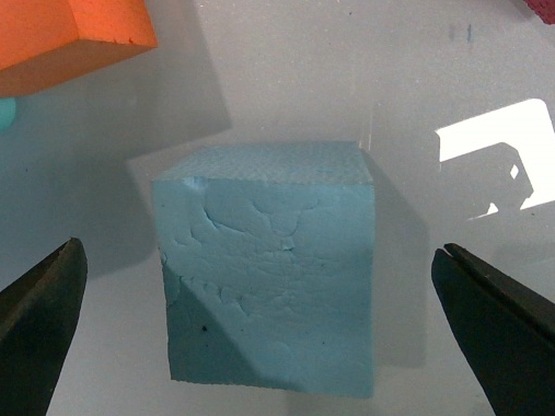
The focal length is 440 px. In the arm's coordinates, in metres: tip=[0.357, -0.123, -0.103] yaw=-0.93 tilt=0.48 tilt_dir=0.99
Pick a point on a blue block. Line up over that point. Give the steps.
Blue block: pixel (266, 224)
Going straight down, the gripper lands at: (257, 246)
Error right in the picture ~ 0.002 m
Error up in the picture ~ 0.006 m
Picture right, in the arm's axes = (cos(yaw), sin(yaw)) = (cos(-0.93), sin(-0.93)) = (0.598, -0.802)
Picture up, in the arm's axes = (-sin(yaw), cos(yaw)) = (0.802, 0.598)
Move = error right * picture right + error up * picture up = 0.002 * (0.598, -0.802) + 0.006 * (0.802, 0.598) = (0.006, 0.002) m
Target = tip + move = (0.357, -0.123) + (0.006, 0.002) = (0.363, -0.121) m
Distance to move = sqrt(0.006**2 + 0.002**2) = 0.006 m
Already lined up (within 0.02 m)? 0.006 < 0.02, so yes
